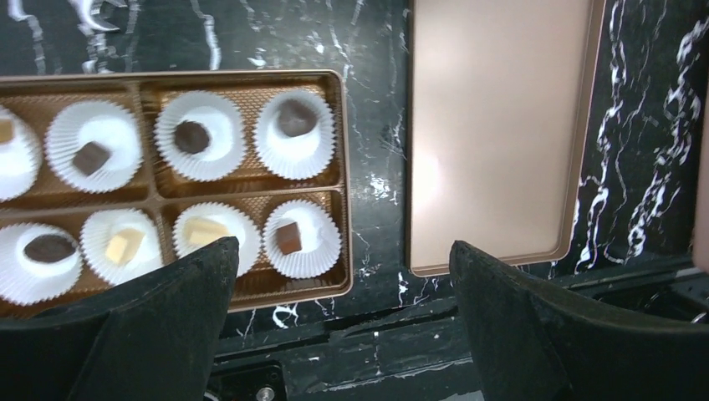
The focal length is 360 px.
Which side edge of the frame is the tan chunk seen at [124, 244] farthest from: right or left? Right
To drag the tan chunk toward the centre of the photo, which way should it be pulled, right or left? Right
